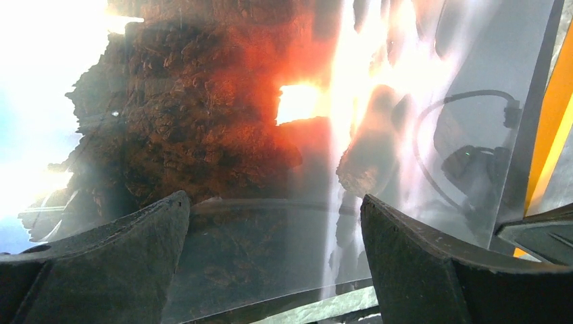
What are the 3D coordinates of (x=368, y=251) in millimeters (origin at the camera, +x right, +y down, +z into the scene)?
(38, 40, 132)

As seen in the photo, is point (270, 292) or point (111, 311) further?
point (270, 292)

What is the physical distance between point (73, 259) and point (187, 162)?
81mm

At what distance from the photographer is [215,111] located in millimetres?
144

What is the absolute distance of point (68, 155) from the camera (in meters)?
0.12

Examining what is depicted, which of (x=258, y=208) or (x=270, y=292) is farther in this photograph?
(x=270, y=292)

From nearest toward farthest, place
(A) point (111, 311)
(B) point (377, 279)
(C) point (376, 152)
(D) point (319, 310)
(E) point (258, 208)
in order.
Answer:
1. (A) point (111, 311)
2. (B) point (377, 279)
3. (E) point (258, 208)
4. (C) point (376, 152)
5. (D) point (319, 310)

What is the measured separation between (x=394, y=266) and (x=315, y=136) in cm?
9.1

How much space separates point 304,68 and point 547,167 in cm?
26.8

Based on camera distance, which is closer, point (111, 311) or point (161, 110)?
point (111, 311)

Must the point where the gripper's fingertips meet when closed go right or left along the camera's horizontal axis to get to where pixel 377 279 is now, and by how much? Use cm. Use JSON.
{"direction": "right", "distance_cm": 4.4}

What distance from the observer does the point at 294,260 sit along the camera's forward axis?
197 millimetres

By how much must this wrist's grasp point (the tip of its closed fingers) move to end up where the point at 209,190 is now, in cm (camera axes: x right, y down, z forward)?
(-3.4, -0.3, 0.7)

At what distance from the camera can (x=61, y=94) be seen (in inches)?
4.58

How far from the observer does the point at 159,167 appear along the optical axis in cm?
14.2

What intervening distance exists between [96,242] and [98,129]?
64 mm

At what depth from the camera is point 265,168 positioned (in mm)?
166

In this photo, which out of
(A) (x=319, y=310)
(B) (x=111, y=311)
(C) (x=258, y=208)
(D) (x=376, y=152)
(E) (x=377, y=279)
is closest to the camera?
(B) (x=111, y=311)

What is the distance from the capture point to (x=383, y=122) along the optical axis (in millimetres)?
190

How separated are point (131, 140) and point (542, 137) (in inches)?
13.25

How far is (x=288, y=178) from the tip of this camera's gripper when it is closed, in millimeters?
27

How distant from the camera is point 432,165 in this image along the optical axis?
22.4 cm

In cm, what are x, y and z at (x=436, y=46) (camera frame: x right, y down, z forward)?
(9.8, -7.7, 18.8)

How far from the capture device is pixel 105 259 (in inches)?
3.16

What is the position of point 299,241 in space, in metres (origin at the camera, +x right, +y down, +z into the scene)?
(0.009, 0.051, 0.193)

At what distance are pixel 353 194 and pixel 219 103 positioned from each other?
109 mm

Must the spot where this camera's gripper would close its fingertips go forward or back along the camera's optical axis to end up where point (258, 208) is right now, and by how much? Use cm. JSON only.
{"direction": "forward", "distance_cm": 2.3}
